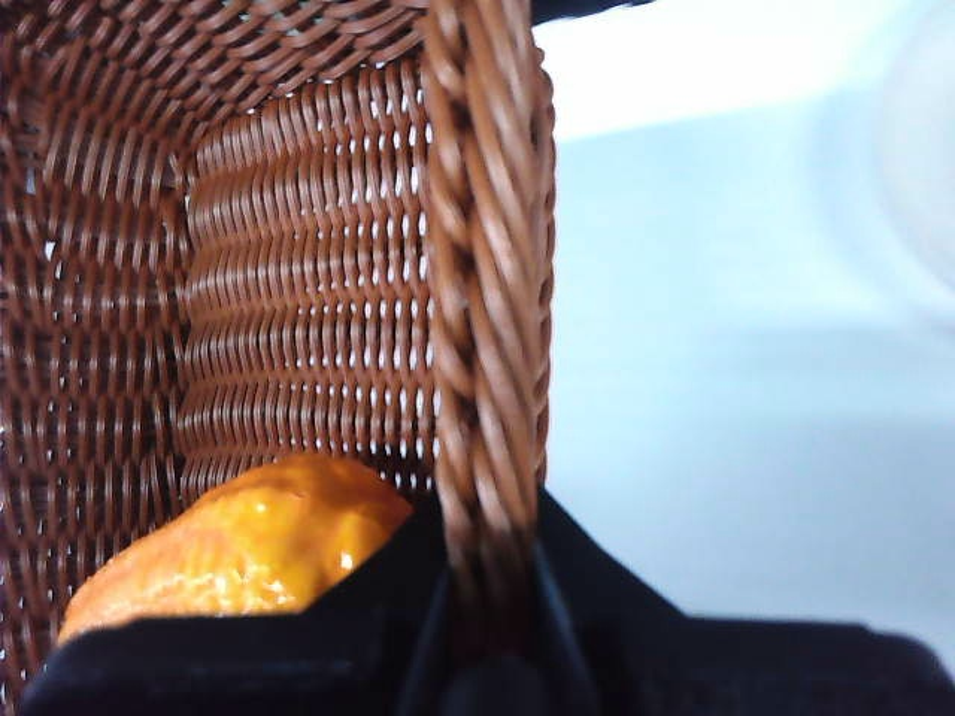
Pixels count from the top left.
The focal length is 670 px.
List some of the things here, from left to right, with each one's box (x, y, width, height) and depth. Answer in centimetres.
1. orange fruit: [58, 453, 352, 190]; 13.9 cm
2. white round object: [879, 1, 76, 284]; 28.3 cm

